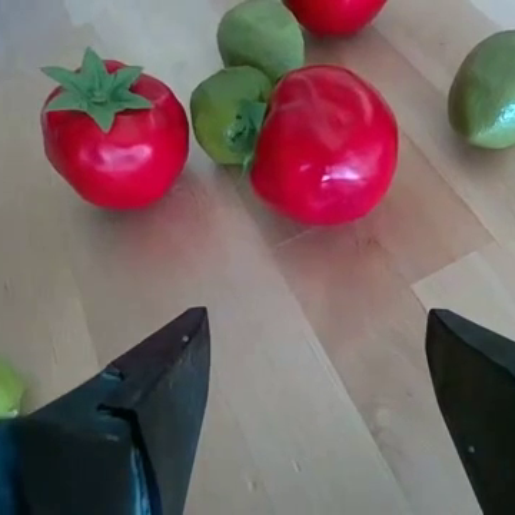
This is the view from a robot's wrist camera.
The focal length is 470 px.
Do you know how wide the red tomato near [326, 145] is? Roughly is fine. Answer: Approx. 6 centimetres.
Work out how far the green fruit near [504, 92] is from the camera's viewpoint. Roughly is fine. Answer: Approx. 21 centimetres.
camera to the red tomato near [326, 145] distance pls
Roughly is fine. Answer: Approx. 18 centimetres.
